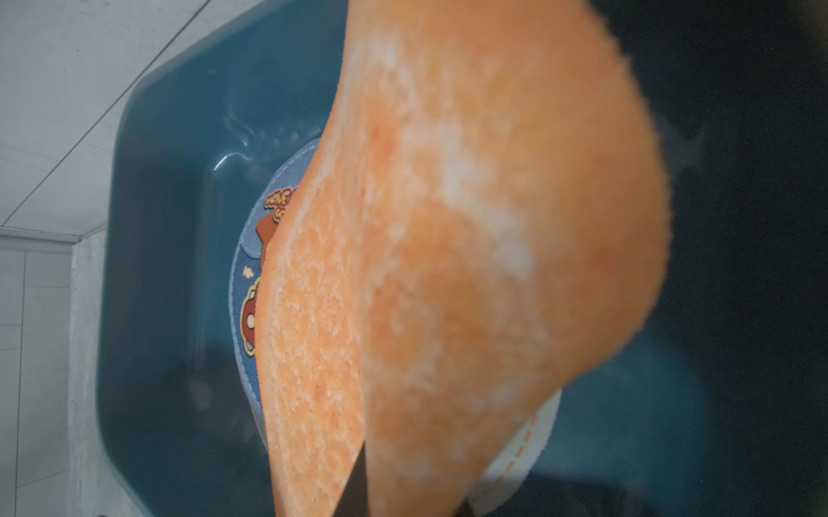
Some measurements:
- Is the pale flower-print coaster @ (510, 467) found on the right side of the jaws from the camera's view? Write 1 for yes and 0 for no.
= 1
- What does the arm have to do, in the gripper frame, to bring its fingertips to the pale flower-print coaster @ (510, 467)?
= 47 mm to the right, then 43 mm down, then 16 mm forward
